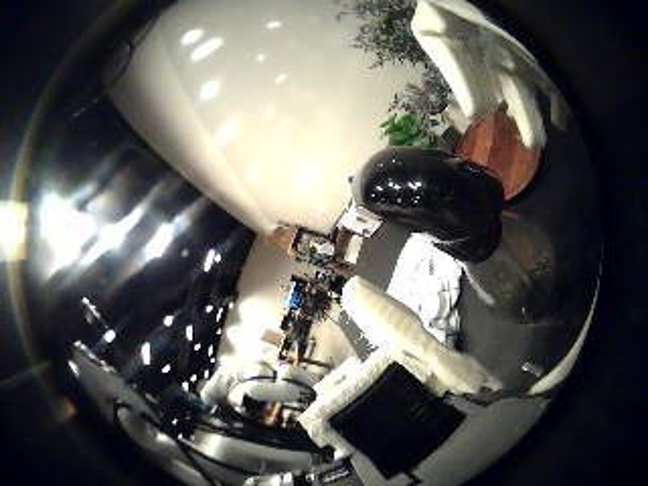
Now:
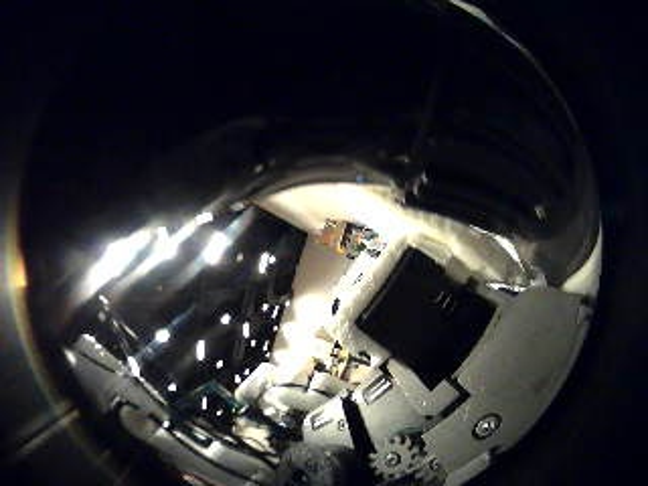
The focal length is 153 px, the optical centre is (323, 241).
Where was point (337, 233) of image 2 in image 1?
[288, 236]
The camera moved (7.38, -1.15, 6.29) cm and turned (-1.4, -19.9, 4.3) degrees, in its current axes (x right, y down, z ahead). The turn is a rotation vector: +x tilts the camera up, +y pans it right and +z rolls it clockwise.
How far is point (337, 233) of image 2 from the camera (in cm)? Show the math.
Same point in image 1: (288, 236)
Lens distortion: small
Without the rotation = (288, 236) rotated by (1.4, 19.9, -4.3) degrees = (341, 233)
Shift in x = 341 - 337 = 4 px, too small to triangulate
Depth by eye ≈ 258.7 cm
